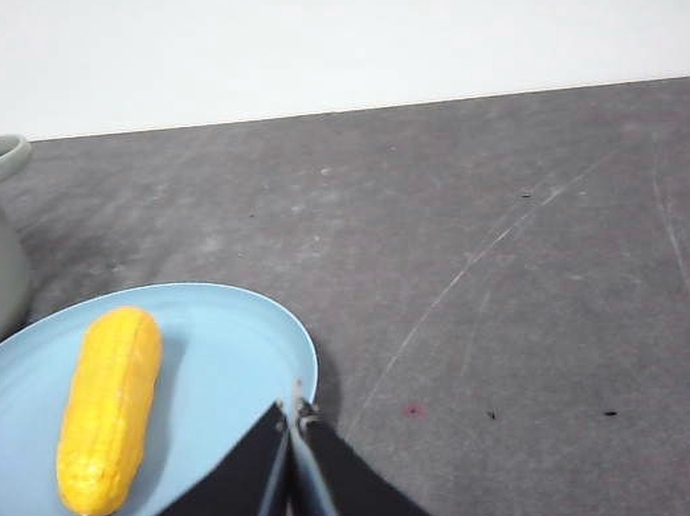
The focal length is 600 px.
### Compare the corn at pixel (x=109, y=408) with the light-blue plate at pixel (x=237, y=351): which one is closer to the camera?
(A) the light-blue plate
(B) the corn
B

